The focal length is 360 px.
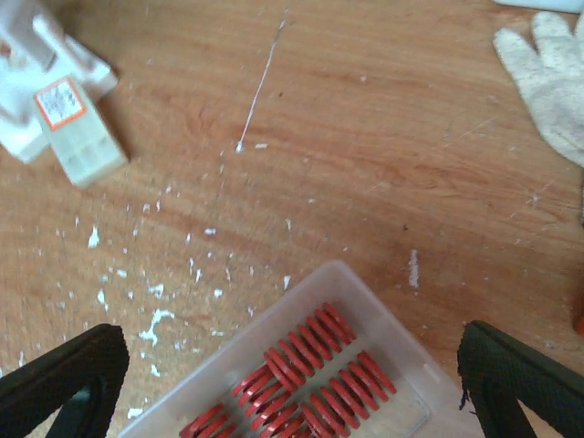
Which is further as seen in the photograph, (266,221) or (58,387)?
(266,221)

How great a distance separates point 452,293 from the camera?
0.239 meters

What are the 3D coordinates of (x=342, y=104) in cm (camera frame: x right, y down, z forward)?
(4.7, -9.8, 30.8)

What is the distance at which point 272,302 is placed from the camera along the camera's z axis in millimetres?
254

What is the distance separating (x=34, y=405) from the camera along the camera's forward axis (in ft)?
0.210

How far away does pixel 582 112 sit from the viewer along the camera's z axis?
0.886ft

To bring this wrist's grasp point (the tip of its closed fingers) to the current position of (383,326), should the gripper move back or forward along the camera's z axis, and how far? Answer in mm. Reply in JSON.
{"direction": "forward", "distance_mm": 90}

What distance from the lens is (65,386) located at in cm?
7.2

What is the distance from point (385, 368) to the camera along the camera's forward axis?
226 mm

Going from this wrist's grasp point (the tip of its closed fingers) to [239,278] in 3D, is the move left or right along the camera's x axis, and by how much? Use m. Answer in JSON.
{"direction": "left", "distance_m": 0.037}

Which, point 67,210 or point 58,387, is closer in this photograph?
point 58,387

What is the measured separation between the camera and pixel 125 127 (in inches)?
13.05

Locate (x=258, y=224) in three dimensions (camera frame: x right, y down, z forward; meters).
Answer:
(-0.024, 0.006, 0.277)

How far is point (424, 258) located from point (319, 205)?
0.086 metres

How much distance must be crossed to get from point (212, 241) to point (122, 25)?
0.931ft

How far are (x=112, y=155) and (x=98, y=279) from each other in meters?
0.104

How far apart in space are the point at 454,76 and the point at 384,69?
0.197 feet

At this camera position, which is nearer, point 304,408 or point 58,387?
point 58,387

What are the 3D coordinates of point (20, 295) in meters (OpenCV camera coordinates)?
(-0.215, 0.063, 0.281)

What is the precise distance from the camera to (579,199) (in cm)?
25.1

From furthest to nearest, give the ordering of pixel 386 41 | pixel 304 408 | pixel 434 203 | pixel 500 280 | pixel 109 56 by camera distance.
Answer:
pixel 109 56, pixel 386 41, pixel 434 203, pixel 500 280, pixel 304 408

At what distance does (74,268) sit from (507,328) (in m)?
0.321

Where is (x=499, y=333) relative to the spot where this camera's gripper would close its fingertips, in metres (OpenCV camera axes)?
(0.047, -0.006, -0.015)

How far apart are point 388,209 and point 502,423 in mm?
198

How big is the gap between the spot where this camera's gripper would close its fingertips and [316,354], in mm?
135

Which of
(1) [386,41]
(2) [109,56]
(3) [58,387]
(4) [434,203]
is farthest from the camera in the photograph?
(2) [109,56]

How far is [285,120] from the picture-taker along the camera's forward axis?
310 millimetres
